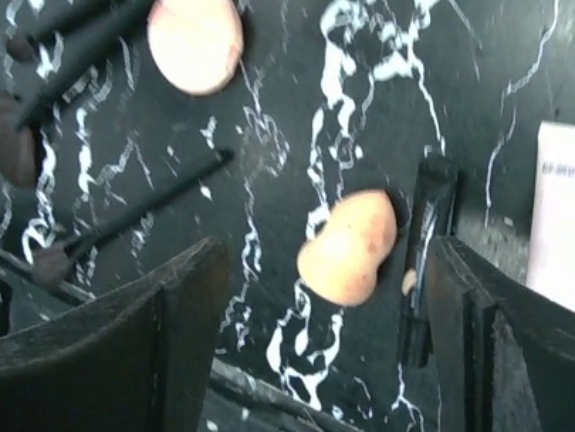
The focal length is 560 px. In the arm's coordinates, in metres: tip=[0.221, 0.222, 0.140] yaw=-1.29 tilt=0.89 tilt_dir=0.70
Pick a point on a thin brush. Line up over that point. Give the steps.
Thin brush: at (23, 44)
Going straight down, the gripper lands at: (445, 201)
Gap right in the image ≈ -0.285 m
Gap up in the image ≈ 0.088 m
Image right, in the arm's axes = (cos(yaw), sin(yaw)) = (cos(-1.29), sin(-1.29)) = (0.277, -0.961)
Image up, in the arm's axes = (-sin(yaw), cos(yaw)) = (0.961, 0.277)
Move = gap right × image right + gap up × image up = -0.285 × (0.277, -0.961) + 0.088 × (0.961, 0.277) = (0.006, 0.298) m
Target = tip + move = (0.221, 0.222) + (0.006, 0.298) = (0.227, 0.520) m
Distance to move = √(0.006² + 0.298²) = 0.298 m
Already lined up (within 0.02 m)? 0.298 ≥ 0.02, so no
